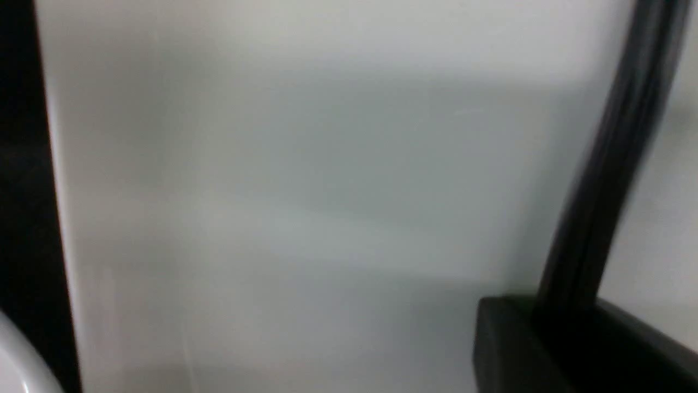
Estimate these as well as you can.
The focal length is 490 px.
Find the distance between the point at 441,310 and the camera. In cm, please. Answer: Close to 11.8 centimetres.
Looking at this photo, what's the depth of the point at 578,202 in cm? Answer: Looks like 10.6 centimetres.
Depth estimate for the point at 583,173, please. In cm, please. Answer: Around 10.4 centimetres.
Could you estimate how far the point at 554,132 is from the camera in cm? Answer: Depth: 10.2 centimetres.
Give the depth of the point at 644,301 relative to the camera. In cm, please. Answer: 11.3 centimetres or so.
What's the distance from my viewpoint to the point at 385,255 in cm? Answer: 11.4 centimetres, roughly.
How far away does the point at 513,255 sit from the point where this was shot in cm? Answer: It's roughly 11.2 centimetres from the lens.
